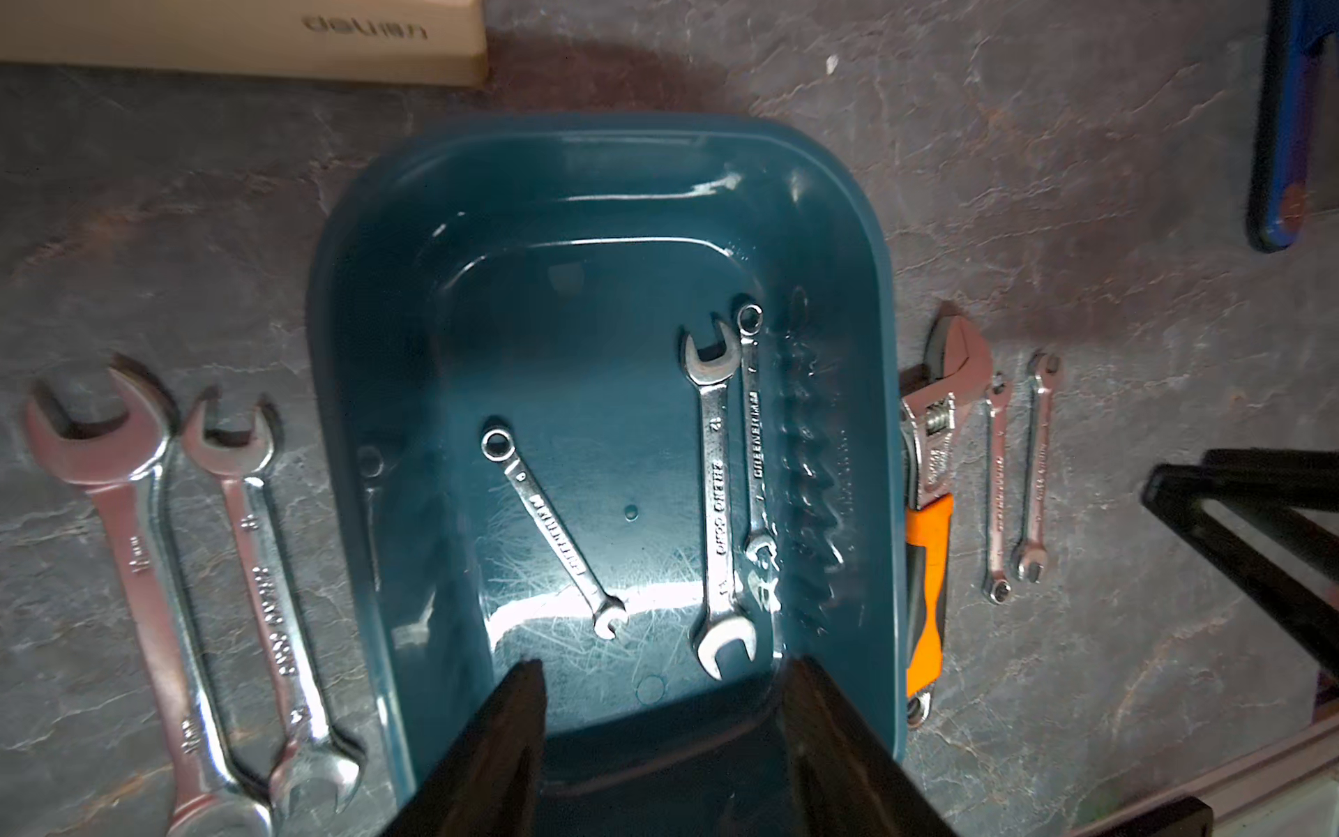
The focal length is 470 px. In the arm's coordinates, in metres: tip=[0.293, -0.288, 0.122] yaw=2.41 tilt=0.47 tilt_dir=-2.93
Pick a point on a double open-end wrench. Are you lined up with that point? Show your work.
Double open-end wrench: at (716, 500)
Going straight down, the gripper lands at: (591, 519)
Gap right in the picture ≈ 0.055 m
Gap up in the picture ≈ 0.003 m
Picture right, in the arm's axes = (cos(yaw), sin(yaw)) = (cos(2.41), sin(2.41)) = (-0.744, 0.668)
Picture up, in the arm's axes = (-sin(yaw), cos(yaw)) = (-0.668, -0.744)
Move = gap right × picture right + gap up × picture up = 0.055 × (-0.744, 0.668) + 0.003 × (-0.668, -0.744) = (-0.043, 0.035) m
Goal = tip + move = (0.293, -0.288) + (-0.043, 0.035) = (0.250, -0.253) m
Distance to move = √((-0.043)² + 0.035²) = 0.055 m
Lined up (within 0.02 m)? 0.055 ≥ 0.02, so no
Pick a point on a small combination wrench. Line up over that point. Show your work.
Small combination wrench: at (556, 531)
Going straight down, the gripper lands at: (591, 519)
Gap right in the picture ≈ -0.015 m
Gap up in the picture ≈ -0.003 m
Picture right, in the arm's axes = (cos(yaw), sin(yaw)) = (cos(2.41), sin(2.41)) = (-0.744, 0.668)
Picture up, in the arm's axes = (-sin(yaw), cos(yaw)) = (-0.668, -0.744)
Move = gap right × picture right + gap up × picture up = -0.015 × (-0.744, 0.668) + (-0.003) × (-0.668, -0.744) = (0.013, -0.008) m
Goal = tip + move = (0.293, -0.288) + (0.013, -0.008) = (0.306, -0.296) m
Distance to move = √(0.013² + (-0.008)²) = 0.015 m
Already lined up (within 0.02 m)? 0.015 < 0.02, so yes
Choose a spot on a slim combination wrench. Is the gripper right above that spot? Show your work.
Slim combination wrench: at (754, 434)
Going straight down, the gripper lands at: (591, 519)
Gap right in the picture ≈ 0.073 m
Gap up in the picture ≈ 0.031 m
Picture right, in the arm's axes = (cos(yaw), sin(yaw)) = (cos(2.41), sin(2.41)) = (-0.744, 0.668)
Picture up, in the arm's axes = (-sin(yaw), cos(yaw)) = (-0.668, -0.744)
Move = gap right × picture right + gap up × picture up = 0.073 × (-0.744, 0.668) + 0.031 × (-0.668, -0.744) = (-0.075, 0.026) m
Goal = tip + move = (0.293, -0.288) + (-0.075, 0.026) = (0.218, -0.262) m
Distance to move = √((-0.075)² + 0.026²) = 0.079 m
Lined up (within 0.02 m)? 0.079 ≥ 0.02, so no
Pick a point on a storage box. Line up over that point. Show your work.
Storage box: at (880, 291)
Going straight down, the gripper lands at: (591, 519)
Gap right in the picture ≈ 0.084 m
Gap up in the picture ≈ 0.081 m
Picture right, in the arm's axes = (cos(yaw), sin(yaw)) = (cos(2.41), sin(2.41)) = (-0.744, 0.668)
Picture up, in the arm's axes = (-sin(yaw), cos(yaw)) = (-0.668, -0.744)
Move = gap right × picture right + gap up × picture up = 0.084 × (-0.744, 0.668) + 0.081 × (-0.668, -0.744) = (-0.117, -0.004) m
Goal = tip + move = (0.293, -0.288) + (-0.117, -0.004) = (0.176, -0.292) m
Distance to move = √((-0.117)² + (-0.004)²) = 0.117 m
Already lined up (within 0.02 m)? 0.117 ≥ 0.02, so no
